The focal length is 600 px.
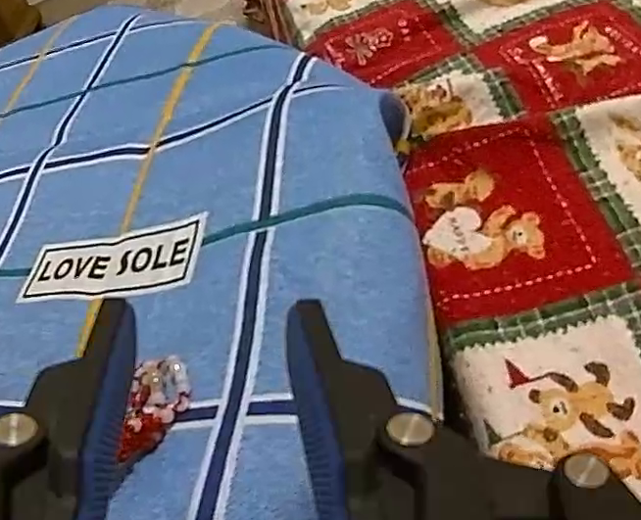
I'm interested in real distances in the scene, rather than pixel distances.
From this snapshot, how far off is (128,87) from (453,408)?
278 mm

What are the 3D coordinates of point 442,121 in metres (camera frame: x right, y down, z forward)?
(0.060, -0.064, 0.280)

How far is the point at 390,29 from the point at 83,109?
20.2 centimetres

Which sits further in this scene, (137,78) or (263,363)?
(137,78)

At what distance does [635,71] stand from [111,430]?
281mm

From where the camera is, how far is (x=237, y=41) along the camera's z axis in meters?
0.360

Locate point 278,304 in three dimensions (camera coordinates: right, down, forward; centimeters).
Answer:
(-1.4, 1.6, 21.2)

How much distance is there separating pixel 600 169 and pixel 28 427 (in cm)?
23.2

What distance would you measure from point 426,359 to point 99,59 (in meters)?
0.330

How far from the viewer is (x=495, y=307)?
0.216 metres

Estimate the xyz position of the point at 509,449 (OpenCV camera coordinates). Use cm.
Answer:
(6.4, 6.3, 18.6)

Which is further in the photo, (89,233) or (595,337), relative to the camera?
(89,233)

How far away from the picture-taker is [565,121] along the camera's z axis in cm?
24.4

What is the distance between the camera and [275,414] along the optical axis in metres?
0.184

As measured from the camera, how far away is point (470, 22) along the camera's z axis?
0.331 m

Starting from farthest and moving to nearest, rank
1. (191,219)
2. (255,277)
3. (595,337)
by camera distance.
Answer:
(191,219) > (255,277) > (595,337)

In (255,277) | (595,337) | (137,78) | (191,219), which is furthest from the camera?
(137,78)

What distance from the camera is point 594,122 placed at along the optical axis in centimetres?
24.1

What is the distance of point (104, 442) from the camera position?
0.083 m

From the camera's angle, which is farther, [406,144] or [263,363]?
[406,144]

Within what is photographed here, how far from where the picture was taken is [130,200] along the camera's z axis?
0.285 metres

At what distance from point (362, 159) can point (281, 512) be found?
0.136 meters

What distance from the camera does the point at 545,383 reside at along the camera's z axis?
7.64 inches
